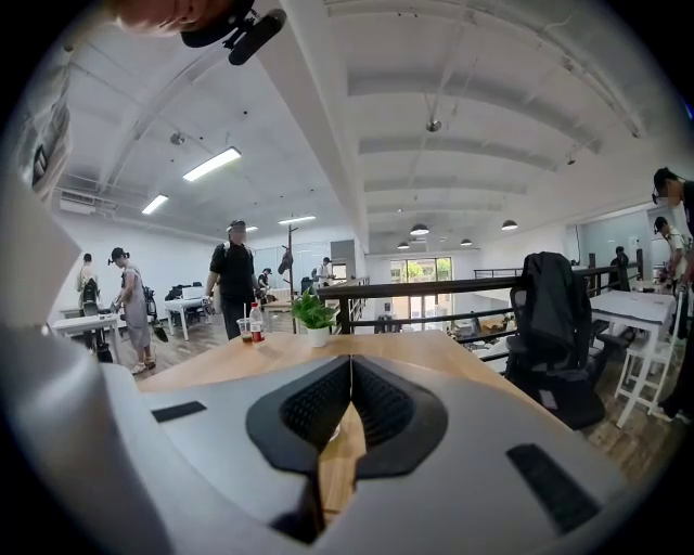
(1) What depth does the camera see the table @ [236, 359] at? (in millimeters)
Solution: 555 millimeters.
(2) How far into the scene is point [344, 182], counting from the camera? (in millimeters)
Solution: 1671 millimeters.
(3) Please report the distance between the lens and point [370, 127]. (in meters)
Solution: 2.244 meters.
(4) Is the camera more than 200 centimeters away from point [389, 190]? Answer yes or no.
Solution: Yes.
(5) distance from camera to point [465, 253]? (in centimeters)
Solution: 585.8 centimeters.
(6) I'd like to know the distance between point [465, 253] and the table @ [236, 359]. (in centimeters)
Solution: 743.0 centimeters.
